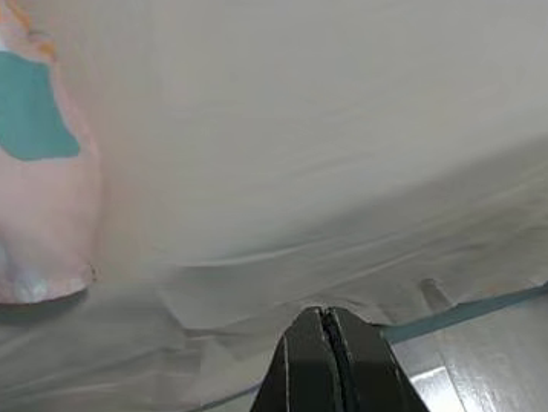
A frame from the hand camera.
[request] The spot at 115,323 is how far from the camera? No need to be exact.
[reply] 343 mm from the camera.
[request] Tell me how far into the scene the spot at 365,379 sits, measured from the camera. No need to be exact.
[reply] 81 mm, roughly.
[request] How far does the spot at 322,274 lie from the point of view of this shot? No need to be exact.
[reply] Close to 388 mm.
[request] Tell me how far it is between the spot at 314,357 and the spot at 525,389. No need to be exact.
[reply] About 716 mm.
